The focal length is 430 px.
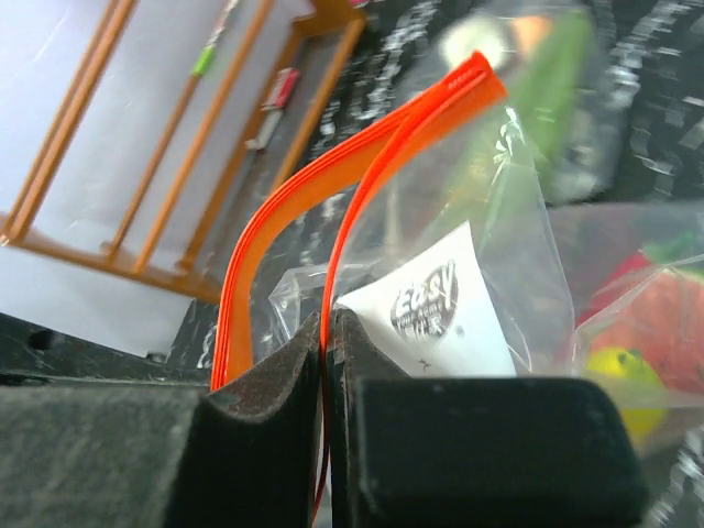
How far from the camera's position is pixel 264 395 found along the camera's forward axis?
7.5 centimetres

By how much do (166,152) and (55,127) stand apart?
178 millimetres

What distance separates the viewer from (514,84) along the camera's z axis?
1.163 ft

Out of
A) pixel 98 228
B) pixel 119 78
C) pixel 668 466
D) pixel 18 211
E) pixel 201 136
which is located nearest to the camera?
pixel 668 466

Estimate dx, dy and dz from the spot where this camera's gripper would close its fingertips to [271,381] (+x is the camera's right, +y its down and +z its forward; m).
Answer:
(-0.008, 0.005, -0.065)

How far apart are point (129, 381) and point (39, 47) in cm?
62.7

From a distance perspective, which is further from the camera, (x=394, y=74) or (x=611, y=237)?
(x=394, y=74)

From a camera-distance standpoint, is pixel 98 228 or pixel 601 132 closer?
pixel 601 132

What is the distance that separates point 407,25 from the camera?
1.982 feet

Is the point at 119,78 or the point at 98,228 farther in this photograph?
the point at 98,228

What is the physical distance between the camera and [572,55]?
341 mm

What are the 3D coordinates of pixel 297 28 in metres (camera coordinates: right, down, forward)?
(-0.097, -0.419, 0.750)

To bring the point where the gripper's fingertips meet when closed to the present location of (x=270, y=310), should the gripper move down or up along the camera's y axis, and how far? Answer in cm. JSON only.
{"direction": "down", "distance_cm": 4.3}

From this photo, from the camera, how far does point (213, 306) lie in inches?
27.95

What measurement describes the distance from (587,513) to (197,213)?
0.803 meters

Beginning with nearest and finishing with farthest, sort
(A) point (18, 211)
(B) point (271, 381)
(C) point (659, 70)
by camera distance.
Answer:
(B) point (271, 381)
(C) point (659, 70)
(A) point (18, 211)

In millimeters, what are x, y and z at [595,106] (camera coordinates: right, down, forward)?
(195, -130, 345)

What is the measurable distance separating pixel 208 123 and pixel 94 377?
1.586 ft

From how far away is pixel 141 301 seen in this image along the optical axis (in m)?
0.751

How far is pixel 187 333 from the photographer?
74.1 centimetres

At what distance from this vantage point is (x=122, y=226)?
0.644m

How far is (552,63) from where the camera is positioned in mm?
344

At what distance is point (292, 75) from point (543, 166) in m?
0.545

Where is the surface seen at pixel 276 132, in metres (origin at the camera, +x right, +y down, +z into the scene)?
(-0.130, -0.231, 0.735)

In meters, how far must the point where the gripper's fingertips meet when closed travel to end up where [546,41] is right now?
0.336

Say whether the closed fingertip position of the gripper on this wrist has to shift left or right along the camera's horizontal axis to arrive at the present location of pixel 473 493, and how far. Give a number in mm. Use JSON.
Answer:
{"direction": "right", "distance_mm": 16}

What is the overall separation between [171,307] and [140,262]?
25.5 cm
